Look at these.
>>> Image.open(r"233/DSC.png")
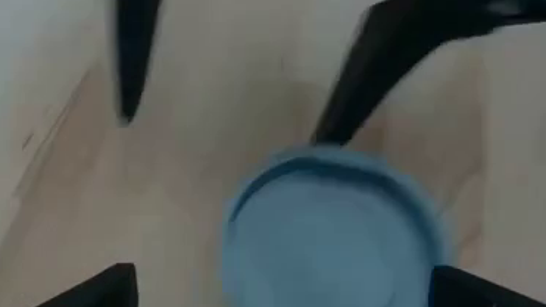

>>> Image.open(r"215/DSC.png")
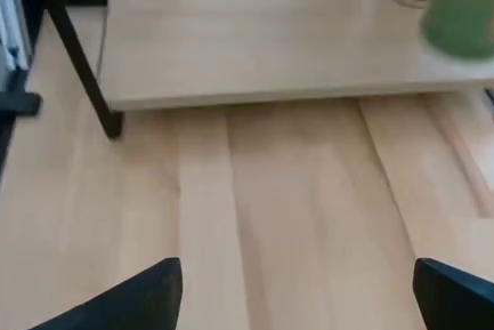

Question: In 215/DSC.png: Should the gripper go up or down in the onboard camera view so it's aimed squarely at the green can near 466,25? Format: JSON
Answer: {"answer": "up"}

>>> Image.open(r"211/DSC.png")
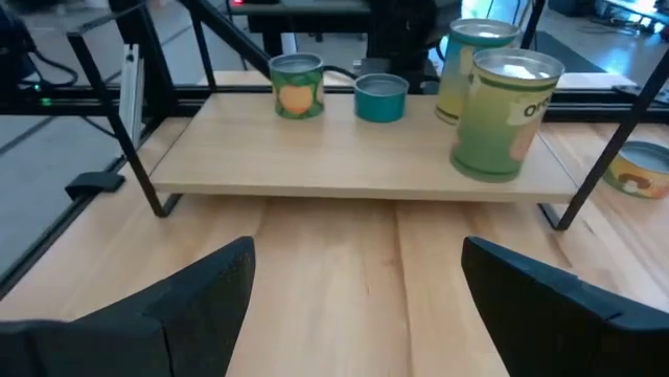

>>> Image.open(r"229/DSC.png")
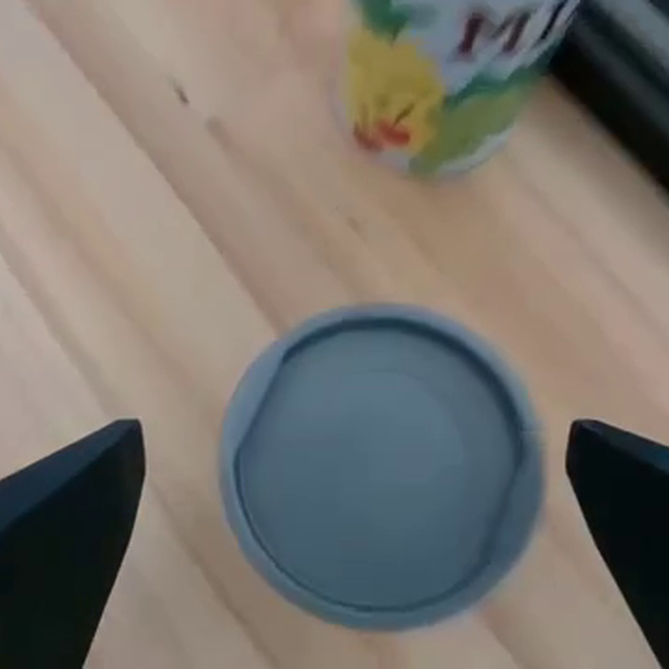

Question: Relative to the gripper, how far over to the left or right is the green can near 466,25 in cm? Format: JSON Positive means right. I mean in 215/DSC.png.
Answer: {"right_cm": 15.8}

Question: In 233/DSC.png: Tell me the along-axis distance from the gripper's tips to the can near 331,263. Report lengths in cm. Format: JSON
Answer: {"answer_cm": 2.3}

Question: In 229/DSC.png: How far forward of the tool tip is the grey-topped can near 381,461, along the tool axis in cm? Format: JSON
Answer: {"answer_cm": 1.9}

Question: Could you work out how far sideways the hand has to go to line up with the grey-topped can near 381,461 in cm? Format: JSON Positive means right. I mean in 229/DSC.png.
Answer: {"right_cm": 0.6}

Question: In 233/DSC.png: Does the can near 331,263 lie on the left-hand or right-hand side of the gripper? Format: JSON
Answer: {"answer": "right"}

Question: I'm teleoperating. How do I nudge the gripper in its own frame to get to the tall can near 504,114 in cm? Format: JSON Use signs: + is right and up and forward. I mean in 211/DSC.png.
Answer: {"right_cm": 12.7, "up_cm": 1.9, "forward_cm": 18.0}

